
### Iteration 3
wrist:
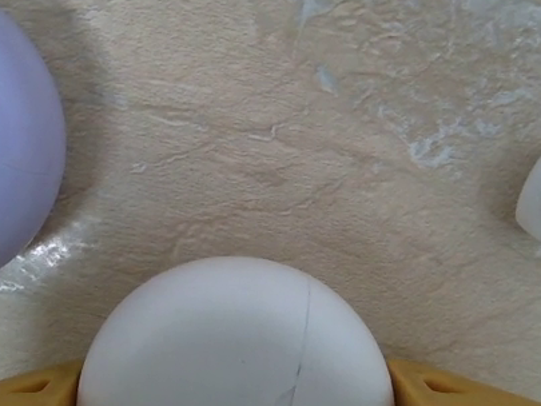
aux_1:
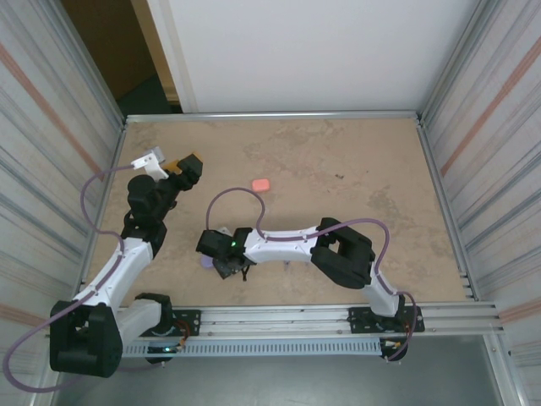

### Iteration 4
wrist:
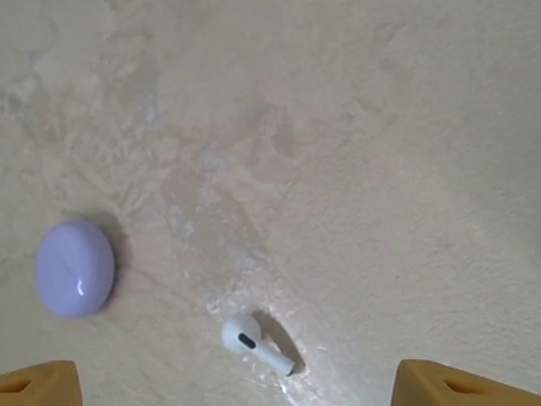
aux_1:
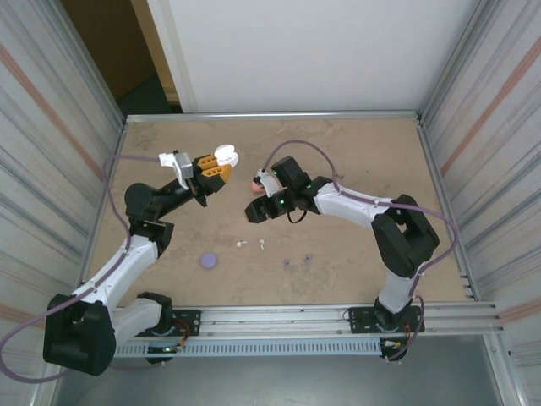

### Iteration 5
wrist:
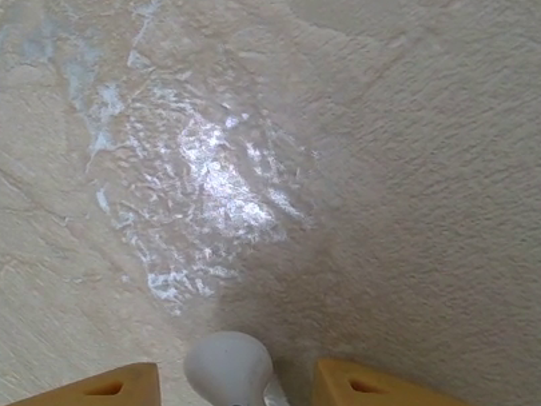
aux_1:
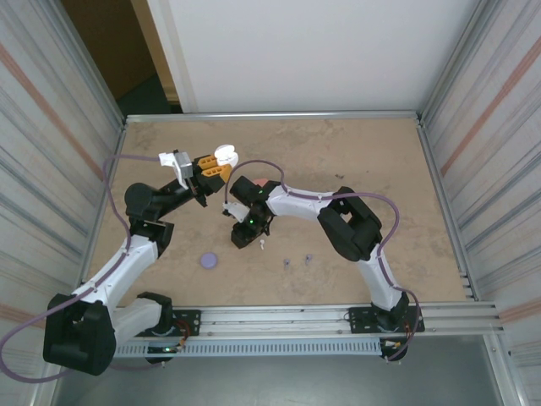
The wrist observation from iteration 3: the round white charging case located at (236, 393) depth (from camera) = 7 centimeters.
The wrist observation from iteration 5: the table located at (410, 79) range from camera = 8 centimeters.
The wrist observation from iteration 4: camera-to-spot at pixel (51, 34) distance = 32 centimeters.
